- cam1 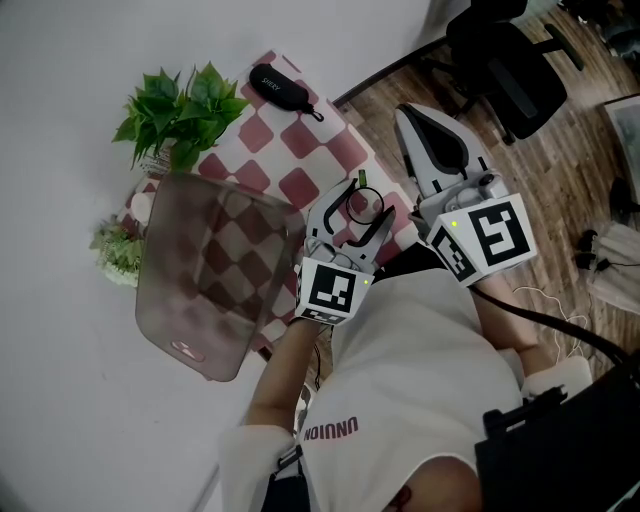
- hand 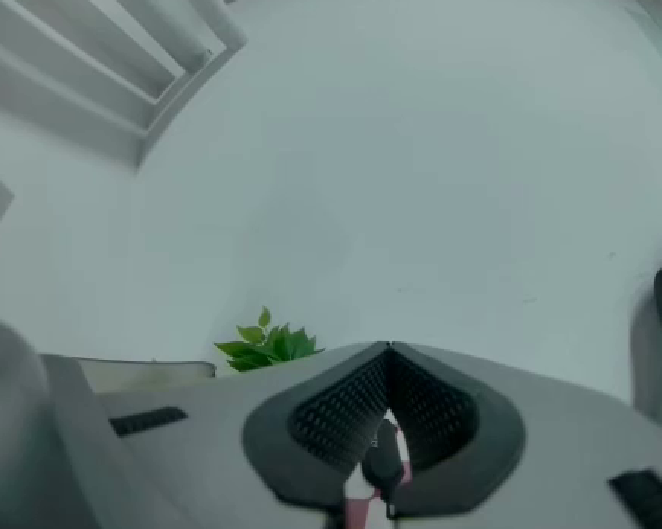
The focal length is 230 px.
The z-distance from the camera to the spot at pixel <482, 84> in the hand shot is 40.9 cm.
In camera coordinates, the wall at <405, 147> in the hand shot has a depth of 47.8 cm.
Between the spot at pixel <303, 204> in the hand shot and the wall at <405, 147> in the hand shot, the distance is 28.4 cm.
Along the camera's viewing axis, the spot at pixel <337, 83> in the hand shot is 54.0 cm out.
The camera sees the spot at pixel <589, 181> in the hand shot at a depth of 32.0 cm.
